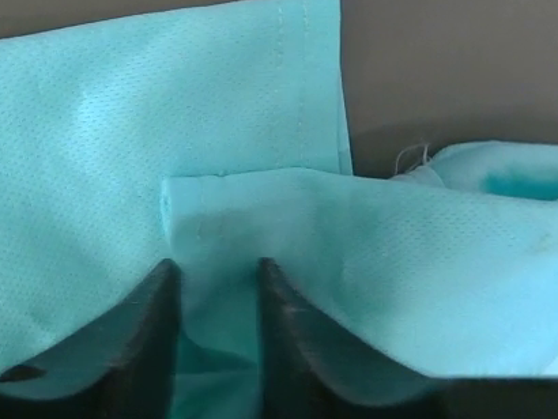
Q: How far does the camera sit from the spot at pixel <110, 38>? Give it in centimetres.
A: 11.8 cm or so.
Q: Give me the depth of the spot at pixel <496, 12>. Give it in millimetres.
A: Estimated at 144 mm.
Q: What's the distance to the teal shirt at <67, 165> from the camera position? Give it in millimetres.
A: I'd estimate 123 mm.
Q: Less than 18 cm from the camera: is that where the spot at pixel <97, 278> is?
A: yes
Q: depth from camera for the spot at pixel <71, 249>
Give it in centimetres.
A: Its depth is about 13.0 cm.
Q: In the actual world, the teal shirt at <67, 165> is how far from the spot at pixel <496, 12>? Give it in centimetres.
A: Close to 11.7 cm.
